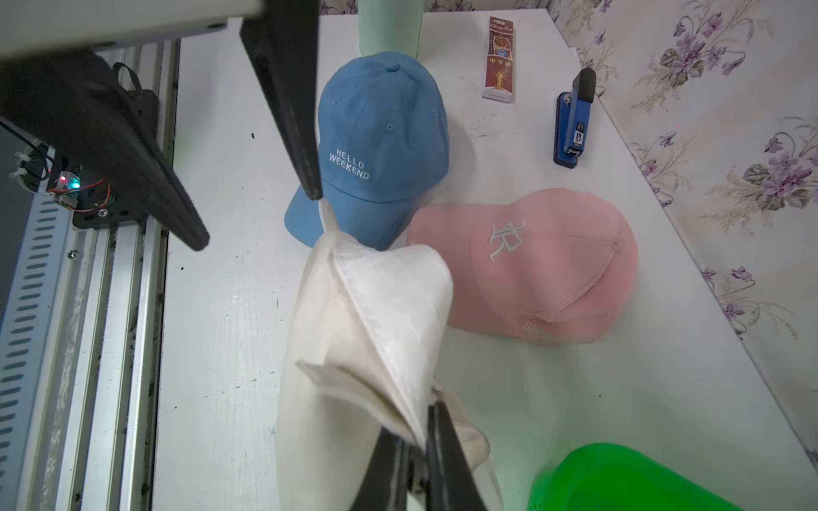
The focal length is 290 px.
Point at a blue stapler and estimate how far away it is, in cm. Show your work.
Location: (575, 101)
Edge pixels: (563, 165), (580, 71)
Apparent size = sqrt((580 - 563)^2 + (165 - 71)^2) = 96 px
Physical size: about 15.0 cm
Depth = focal length * physical size / apparent size = 290 * 15.0 / 96 = 45.3 cm
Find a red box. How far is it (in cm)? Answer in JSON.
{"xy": [498, 89], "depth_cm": 49.0}
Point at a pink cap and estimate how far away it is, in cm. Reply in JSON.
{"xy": [541, 258], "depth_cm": 28.9}
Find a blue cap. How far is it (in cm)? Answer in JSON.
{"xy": [381, 116], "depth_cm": 30.6}
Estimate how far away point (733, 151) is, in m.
0.397
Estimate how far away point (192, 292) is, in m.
0.328
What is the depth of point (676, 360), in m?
0.370
